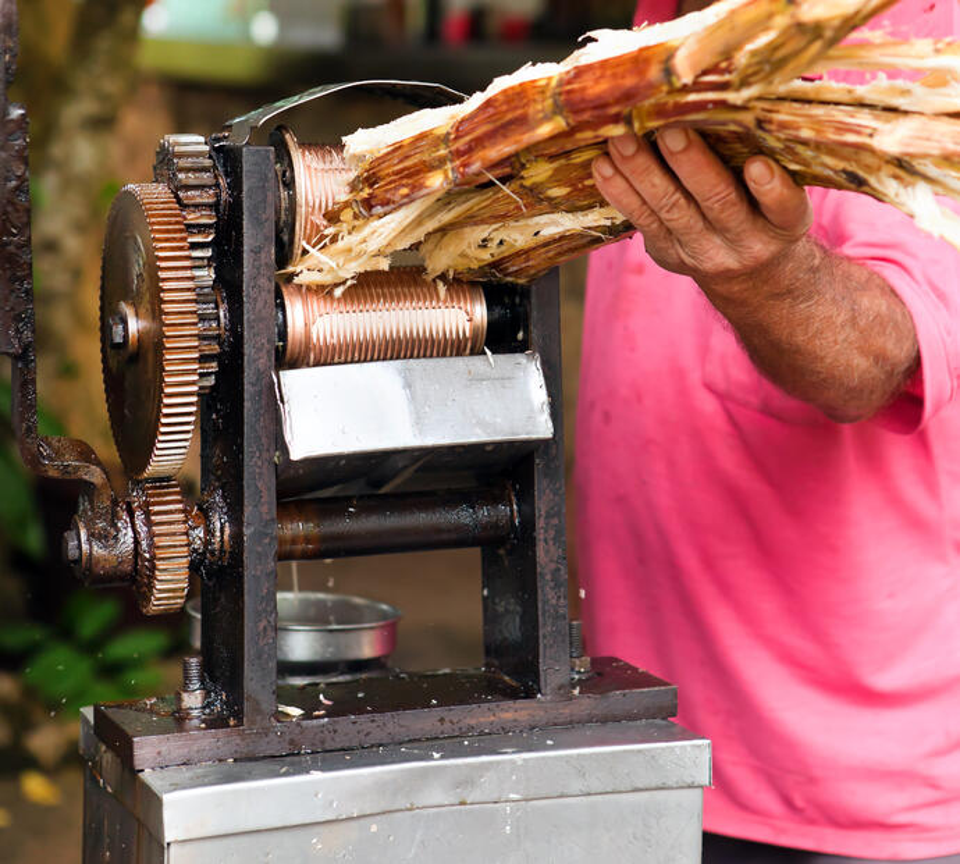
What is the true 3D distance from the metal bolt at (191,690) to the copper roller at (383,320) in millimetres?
250 millimetres
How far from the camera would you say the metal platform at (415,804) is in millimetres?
1147 millimetres
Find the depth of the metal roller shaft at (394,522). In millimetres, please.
1233 millimetres
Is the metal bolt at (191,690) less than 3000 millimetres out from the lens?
yes
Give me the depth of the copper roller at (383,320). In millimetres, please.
1178 millimetres
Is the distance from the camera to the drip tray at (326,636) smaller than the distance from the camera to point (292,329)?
no
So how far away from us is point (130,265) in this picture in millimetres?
1198 millimetres
